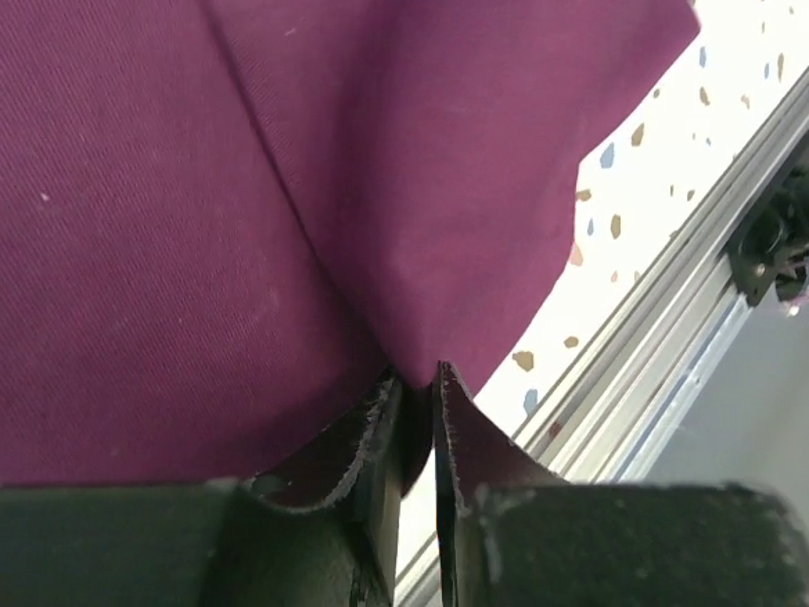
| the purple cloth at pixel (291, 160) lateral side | Left. |
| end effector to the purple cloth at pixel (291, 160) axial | 2.1 inches. |
